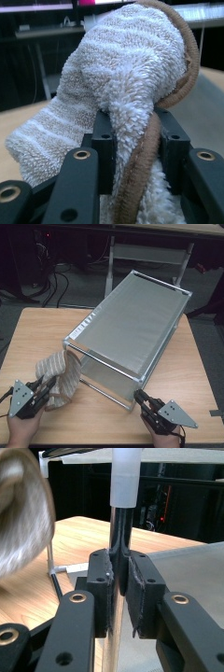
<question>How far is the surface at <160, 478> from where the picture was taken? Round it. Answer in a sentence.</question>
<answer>The z-distance from the camera to the surface at <160, 478> is 47 inches.</answer>
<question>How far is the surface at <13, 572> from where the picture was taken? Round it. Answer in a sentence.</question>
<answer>The z-distance from the camera to the surface at <13, 572> is 11 inches.</answer>
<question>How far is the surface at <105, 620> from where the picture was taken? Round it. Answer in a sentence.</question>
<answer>The z-distance from the camera to the surface at <105, 620> is 3 inches.</answer>
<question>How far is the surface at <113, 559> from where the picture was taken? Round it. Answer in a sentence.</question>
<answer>The z-distance from the camera to the surface at <113, 559> is 4 inches.</answer>
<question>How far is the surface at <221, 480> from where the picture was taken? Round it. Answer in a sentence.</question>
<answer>The z-distance from the camera to the surface at <221, 480> is 43 inches.</answer>
